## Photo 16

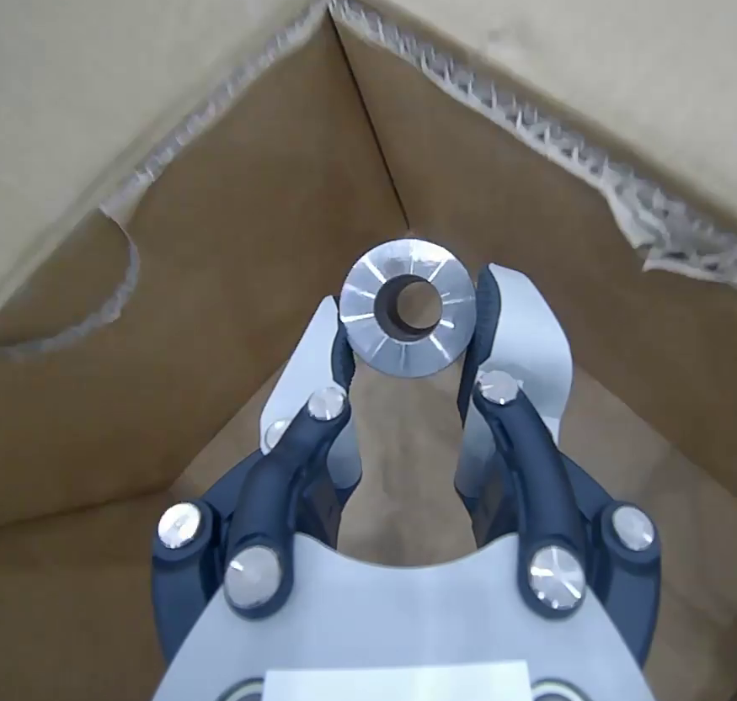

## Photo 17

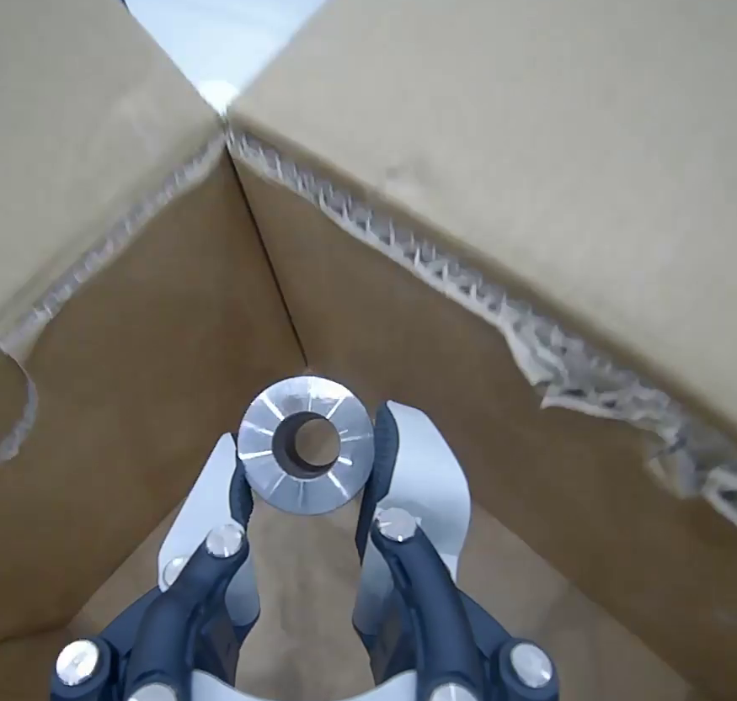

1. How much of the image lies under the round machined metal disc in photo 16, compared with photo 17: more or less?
more
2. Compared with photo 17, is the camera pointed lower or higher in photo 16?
lower
